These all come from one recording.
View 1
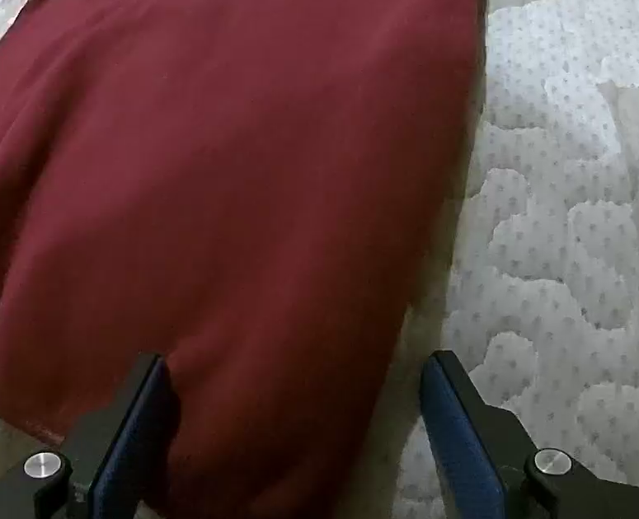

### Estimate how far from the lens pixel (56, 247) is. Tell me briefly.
Estimated at 16.1 cm.

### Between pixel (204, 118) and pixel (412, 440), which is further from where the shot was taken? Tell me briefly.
I'd go with pixel (204, 118).

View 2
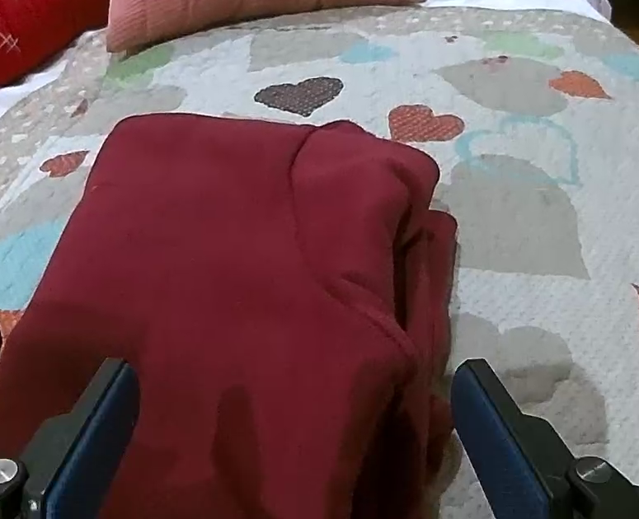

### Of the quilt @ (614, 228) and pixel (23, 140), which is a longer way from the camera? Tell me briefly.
Pixel (23, 140).

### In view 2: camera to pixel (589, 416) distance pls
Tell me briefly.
20.1 cm from the camera.

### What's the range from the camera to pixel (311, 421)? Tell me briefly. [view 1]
Estimated at 11.5 cm.

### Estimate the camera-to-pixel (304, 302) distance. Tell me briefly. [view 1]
12.4 cm.

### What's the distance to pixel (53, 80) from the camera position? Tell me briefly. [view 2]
I'd say 52.0 cm.

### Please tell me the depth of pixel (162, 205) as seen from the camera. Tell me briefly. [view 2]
Looks like 25.4 cm.

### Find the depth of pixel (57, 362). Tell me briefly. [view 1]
Estimated at 14.2 cm.

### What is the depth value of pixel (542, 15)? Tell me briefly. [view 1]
Its depth is about 16.1 cm.

